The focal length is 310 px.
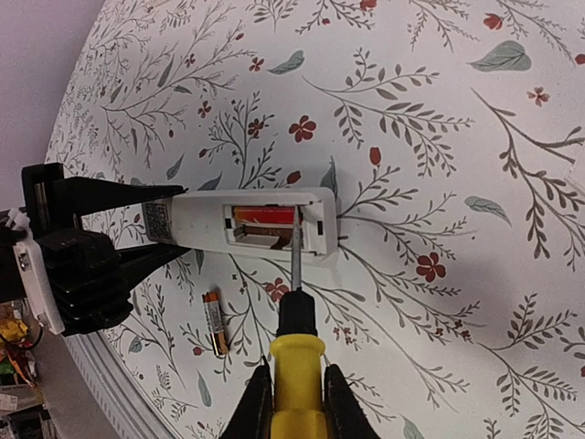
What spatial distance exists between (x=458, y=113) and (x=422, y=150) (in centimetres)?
2.7

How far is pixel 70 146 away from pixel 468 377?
54.3 centimetres

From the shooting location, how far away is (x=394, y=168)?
150 mm

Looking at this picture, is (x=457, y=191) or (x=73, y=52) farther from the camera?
(x=73, y=52)

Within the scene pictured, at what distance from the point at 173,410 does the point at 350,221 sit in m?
0.23

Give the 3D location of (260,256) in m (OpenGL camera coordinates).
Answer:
(-0.018, -0.021, -0.170)

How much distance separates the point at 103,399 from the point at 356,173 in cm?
40.1

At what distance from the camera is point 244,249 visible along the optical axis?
171 mm

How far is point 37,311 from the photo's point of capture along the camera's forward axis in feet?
0.32

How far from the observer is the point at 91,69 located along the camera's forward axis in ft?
1.26

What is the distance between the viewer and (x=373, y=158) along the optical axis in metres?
0.16

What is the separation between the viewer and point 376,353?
0.15 m

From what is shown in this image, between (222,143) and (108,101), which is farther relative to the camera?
(108,101)

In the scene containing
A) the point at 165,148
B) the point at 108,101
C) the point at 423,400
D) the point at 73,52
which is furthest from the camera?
the point at 73,52

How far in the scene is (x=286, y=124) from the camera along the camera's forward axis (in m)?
0.18

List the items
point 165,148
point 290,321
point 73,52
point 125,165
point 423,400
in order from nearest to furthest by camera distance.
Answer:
point 290,321
point 423,400
point 165,148
point 125,165
point 73,52

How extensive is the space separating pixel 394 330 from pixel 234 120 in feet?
0.55

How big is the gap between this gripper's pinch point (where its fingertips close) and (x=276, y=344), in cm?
1.4

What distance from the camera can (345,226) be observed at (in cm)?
16.1

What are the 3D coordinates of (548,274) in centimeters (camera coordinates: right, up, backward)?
(11.5, -2.6, -10.7)

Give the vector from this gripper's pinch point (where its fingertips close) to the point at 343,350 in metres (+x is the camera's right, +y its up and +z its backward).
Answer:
(0.025, -0.019, -0.063)

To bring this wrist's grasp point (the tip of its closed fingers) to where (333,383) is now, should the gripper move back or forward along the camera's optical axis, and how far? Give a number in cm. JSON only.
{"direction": "back", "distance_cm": 1.9}

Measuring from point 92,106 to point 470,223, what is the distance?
0.46 m

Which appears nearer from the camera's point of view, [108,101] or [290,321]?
[290,321]

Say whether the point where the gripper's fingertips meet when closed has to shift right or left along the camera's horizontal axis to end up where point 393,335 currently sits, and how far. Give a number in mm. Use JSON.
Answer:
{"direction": "right", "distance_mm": 48}

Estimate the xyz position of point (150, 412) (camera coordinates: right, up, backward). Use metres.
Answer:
(-0.144, -0.195, -0.248)

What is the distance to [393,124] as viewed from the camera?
5.93 inches
